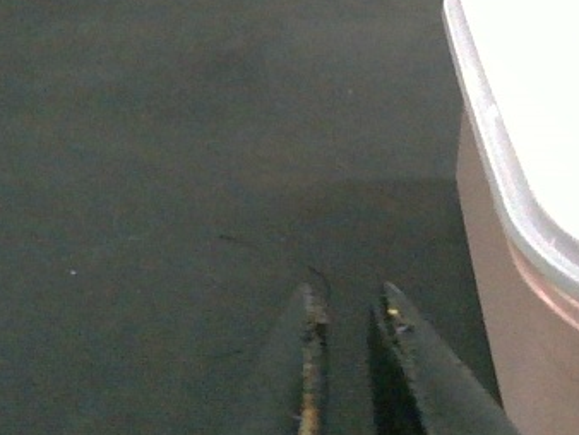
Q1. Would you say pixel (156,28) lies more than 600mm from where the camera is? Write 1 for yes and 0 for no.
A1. 1

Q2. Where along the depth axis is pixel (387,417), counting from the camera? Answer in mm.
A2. ~87mm.

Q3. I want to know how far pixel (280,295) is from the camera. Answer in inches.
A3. ~17.7in.

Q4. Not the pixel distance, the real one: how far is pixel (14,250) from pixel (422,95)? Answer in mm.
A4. ~397mm.

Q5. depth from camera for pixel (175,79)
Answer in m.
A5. ~0.692m.

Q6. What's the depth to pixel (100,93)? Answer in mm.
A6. ~668mm.

